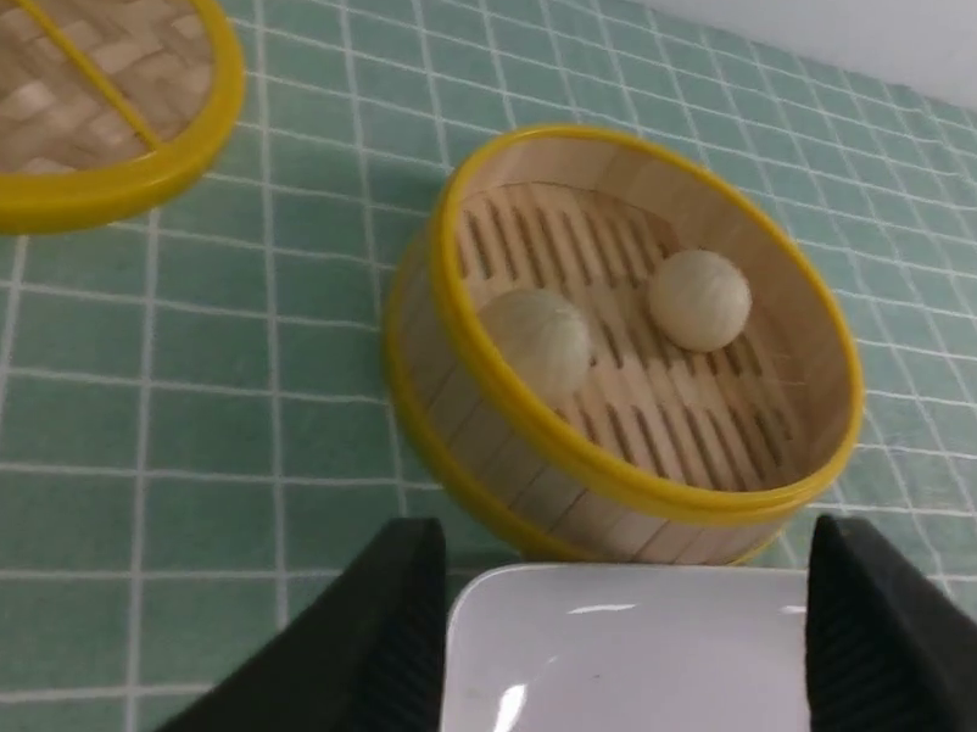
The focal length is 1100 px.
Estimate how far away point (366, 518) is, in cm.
42.2
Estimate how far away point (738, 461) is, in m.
0.499
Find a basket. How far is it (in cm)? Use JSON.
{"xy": [617, 468], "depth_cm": 40.3}
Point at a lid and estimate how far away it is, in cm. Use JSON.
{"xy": [22, 54], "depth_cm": 45.4}
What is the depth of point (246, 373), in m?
0.442
